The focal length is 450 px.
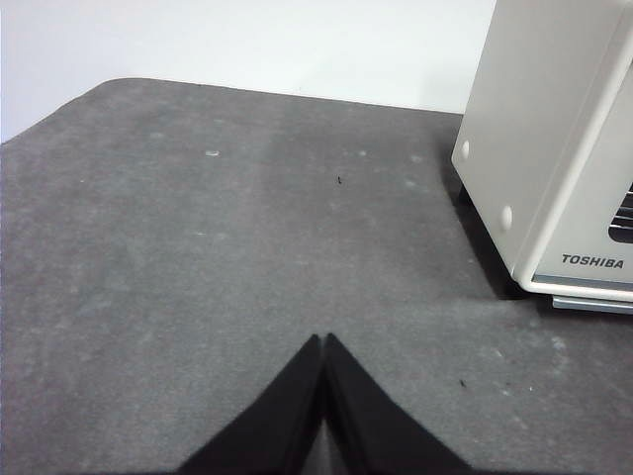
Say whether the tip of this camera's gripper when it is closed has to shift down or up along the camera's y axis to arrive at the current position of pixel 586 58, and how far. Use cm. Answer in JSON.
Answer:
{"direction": "up", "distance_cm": 12.7}

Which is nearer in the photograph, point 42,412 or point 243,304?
point 42,412

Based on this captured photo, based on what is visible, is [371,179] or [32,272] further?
[371,179]

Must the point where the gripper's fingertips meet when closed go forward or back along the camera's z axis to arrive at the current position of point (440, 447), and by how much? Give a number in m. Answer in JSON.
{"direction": "back", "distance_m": 0.054}

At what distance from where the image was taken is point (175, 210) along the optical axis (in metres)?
0.388

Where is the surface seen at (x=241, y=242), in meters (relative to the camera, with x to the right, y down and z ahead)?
(-0.065, 0.004, 0.357)

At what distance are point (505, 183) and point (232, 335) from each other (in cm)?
22.0

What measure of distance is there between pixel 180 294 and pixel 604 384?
10.78 inches

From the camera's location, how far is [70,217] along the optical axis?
362mm

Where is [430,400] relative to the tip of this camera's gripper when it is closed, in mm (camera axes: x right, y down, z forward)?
(59, 61, 129)

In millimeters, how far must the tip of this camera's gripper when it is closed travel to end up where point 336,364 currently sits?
23

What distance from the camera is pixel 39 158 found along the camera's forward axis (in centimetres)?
43.7

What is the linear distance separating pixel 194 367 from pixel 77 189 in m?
0.236

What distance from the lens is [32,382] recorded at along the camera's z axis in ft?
0.770

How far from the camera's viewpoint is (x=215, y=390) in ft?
0.796

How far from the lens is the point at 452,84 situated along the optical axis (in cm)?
68.6

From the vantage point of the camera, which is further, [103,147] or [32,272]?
[103,147]

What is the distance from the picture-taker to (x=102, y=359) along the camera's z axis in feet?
0.824

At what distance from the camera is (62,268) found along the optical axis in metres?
0.310

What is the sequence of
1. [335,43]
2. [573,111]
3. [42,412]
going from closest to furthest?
1. [42,412]
2. [573,111]
3. [335,43]

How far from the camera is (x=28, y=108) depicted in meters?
0.710

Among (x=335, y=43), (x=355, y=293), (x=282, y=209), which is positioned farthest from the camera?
(x=335, y=43)

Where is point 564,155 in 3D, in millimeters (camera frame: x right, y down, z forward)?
(137, -47, 257)

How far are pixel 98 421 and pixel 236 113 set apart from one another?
0.461 metres

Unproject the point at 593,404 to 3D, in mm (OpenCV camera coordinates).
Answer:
(157, 97, 262)

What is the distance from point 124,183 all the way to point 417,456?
0.410m

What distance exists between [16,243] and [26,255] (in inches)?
0.76
